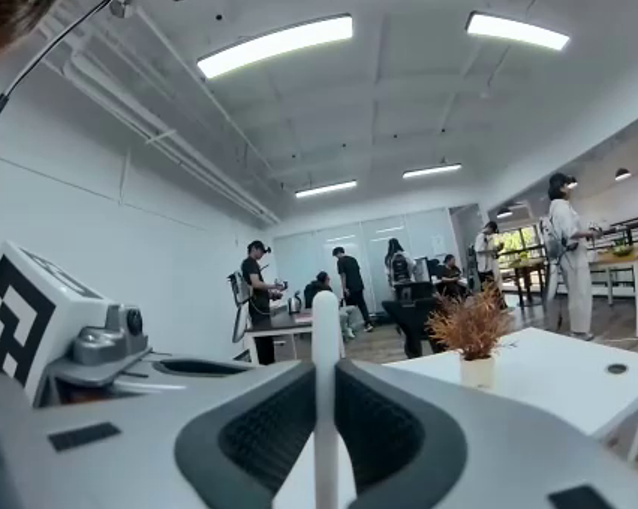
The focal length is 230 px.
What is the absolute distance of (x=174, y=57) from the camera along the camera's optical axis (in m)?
1.668

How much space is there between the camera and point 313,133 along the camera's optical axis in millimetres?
3707

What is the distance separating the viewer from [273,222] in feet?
16.996

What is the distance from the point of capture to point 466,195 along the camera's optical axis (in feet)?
15.469

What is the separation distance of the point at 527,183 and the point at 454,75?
7.529 feet

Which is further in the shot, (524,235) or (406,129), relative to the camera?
(524,235)

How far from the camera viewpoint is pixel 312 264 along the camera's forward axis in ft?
16.777

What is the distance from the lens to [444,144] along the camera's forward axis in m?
4.111

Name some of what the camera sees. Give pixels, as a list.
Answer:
- white toothbrush (324, 348)

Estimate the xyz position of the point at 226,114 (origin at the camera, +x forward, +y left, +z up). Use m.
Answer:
(2.043, 0.965, 1.460)

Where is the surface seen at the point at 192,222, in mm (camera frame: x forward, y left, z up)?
(2978, 1809, 455)

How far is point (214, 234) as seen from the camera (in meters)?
3.501

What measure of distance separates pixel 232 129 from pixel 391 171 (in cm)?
358.9

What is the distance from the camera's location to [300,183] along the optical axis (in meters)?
5.160

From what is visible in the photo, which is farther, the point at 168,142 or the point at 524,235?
the point at 524,235

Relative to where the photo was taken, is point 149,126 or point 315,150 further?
point 315,150

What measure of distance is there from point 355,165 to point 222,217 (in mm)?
3007

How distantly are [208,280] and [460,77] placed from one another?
15.999 feet
